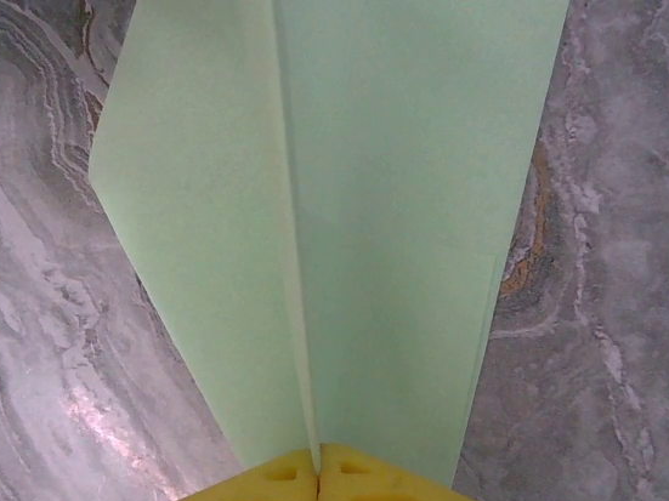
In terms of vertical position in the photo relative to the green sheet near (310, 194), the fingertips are further down.
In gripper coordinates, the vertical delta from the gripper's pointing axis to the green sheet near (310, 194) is 1.9 inches up.
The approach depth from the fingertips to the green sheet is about 1.3 inches.
